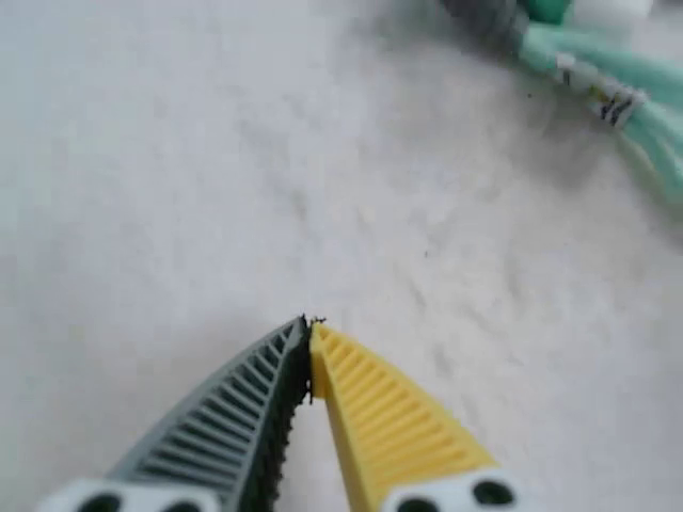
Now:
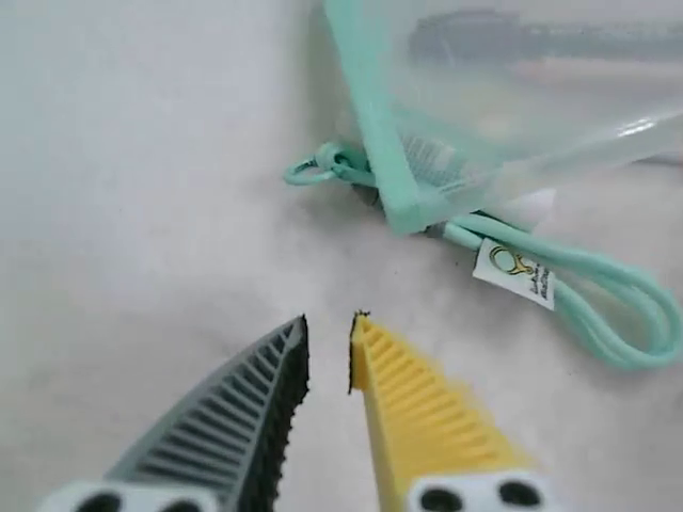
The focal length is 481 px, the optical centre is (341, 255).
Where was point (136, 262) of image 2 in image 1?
[194, 78]
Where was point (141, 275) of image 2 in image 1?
[197, 91]
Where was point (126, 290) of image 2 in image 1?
[178, 103]
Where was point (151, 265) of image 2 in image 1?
[209, 82]
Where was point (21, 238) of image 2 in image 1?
[87, 47]
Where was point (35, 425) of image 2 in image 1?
[45, 223]
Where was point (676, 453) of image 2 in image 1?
out of view
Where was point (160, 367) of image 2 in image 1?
[194, 180]
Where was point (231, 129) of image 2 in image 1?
out of view
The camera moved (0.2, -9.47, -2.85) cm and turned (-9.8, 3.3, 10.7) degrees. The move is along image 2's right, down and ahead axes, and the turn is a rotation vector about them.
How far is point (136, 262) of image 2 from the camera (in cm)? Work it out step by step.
Same point in image 1: (194, 78)
Lens distortion: small
Without the rotation = (194, 78) rotated by (9.8, -3.3, -10.7) degrees = (108, 10)
Shift in y = 10 - 262 = -252 px
Pixels from centre = 10 - 255 = -245 px
Depth = (focal length × move down - pixels from centre × move ahead) / shift = (481 × (-9.47) - (-245) × (-2.85)) / (-252) = (-4555.07 - 698.25) / (-252) = -5253.32 / (-252) = 20.8 cm
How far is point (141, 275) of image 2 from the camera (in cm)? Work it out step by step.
Same point in image 1: (197, 91)
Lens distortion: small
Without the rotation = (197, 91) rotated by (9.8, -3.3, -10.7) degrees = (115, 24)
Shift in y = 24 - 275 = -251 px
Pixels from centre = 24 - 255 = -231 px
Depth = (focal length × move down - pixels from centre × move ahead) / shift = (481 × (-9.47) - (-231) × (-2.85)) / (-251) = (-4555.07 - 658.35) / (-251) = -5213.42 / (-251) = 20.8 cm
